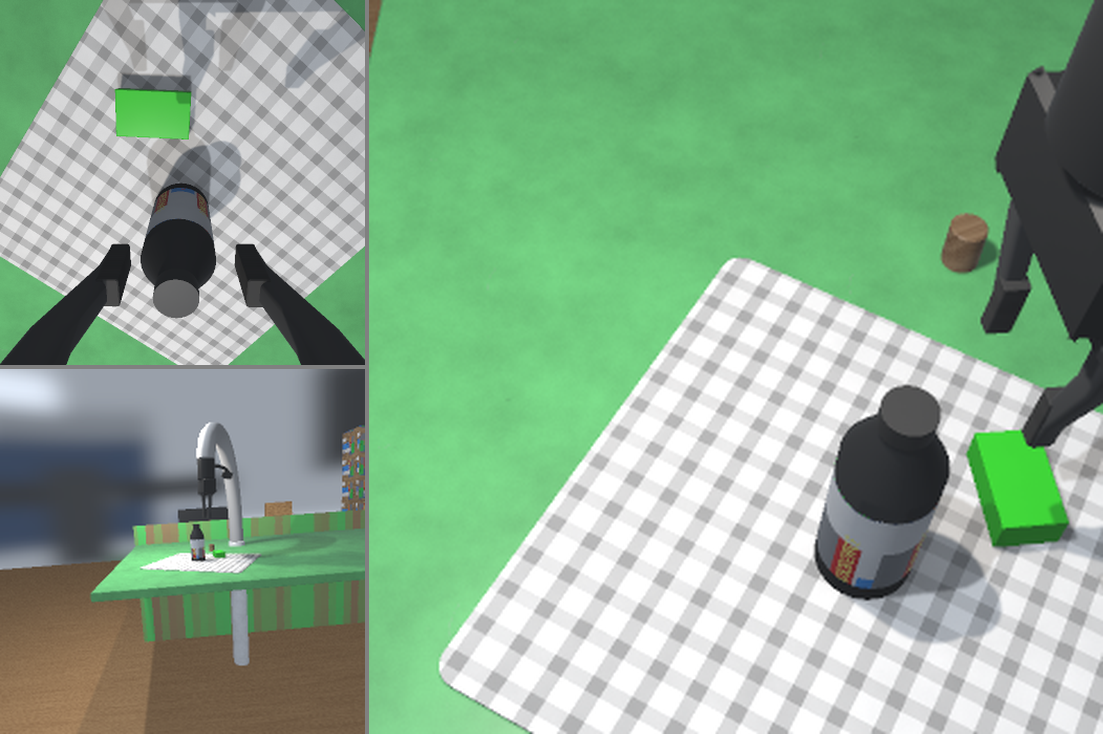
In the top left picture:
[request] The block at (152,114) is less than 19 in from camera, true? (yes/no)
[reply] yes
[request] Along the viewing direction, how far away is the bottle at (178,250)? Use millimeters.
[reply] 229 mm
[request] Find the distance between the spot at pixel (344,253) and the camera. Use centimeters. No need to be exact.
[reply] 37 cm
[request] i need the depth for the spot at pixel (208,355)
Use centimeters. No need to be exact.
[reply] 41 cm
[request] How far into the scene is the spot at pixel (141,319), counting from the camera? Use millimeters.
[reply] 398 mm
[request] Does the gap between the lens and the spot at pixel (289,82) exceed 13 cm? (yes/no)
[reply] yes
